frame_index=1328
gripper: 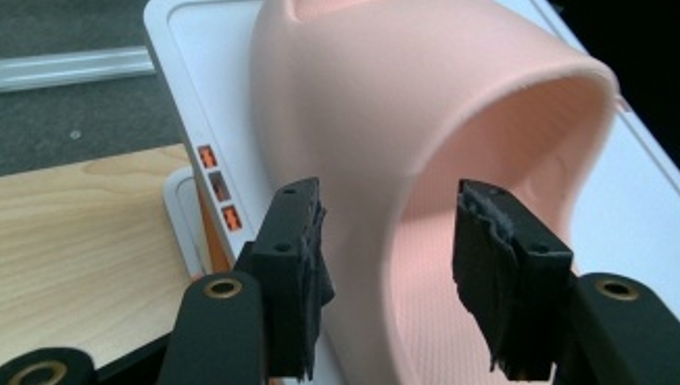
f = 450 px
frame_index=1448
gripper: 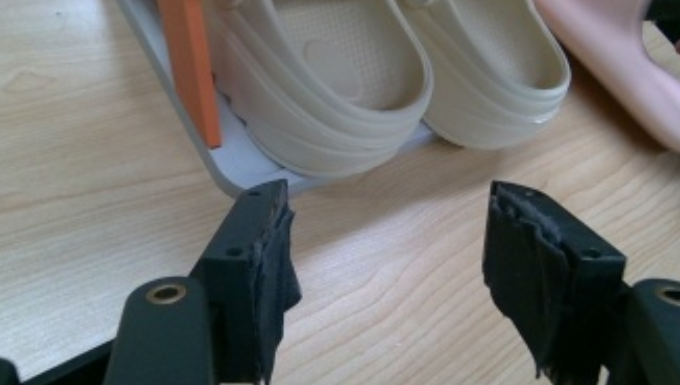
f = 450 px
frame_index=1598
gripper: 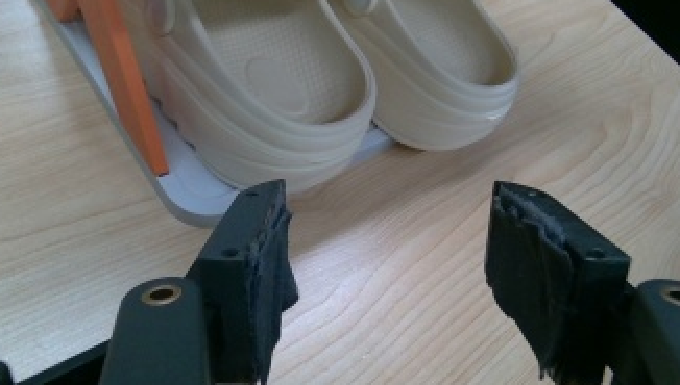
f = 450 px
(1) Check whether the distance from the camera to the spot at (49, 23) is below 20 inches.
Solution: yep
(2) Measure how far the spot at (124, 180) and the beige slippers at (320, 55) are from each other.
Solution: approximately 5 inches
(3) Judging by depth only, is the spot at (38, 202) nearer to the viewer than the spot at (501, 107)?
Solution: yep
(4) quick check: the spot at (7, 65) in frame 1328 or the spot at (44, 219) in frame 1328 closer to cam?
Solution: the spot at (44, 219) in frame 1328
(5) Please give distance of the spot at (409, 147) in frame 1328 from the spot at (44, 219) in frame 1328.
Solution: approximately 11 inches
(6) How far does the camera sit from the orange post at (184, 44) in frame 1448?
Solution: approximately 8 inches
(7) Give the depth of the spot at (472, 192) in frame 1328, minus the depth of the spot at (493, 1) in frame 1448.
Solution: -7 inches
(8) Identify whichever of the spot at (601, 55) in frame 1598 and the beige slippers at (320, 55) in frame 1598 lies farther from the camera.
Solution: the spot at (601, 55) in frame 1598
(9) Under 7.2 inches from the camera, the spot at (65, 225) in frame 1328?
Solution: nope
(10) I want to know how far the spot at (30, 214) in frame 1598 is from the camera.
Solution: approximately 8 inches
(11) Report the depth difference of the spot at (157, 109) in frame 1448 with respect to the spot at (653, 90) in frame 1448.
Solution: approximately -6 inches
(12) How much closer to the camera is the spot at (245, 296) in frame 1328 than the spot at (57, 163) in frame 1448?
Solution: 5 inches
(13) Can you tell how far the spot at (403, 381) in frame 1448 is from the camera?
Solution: approximately 8 inches
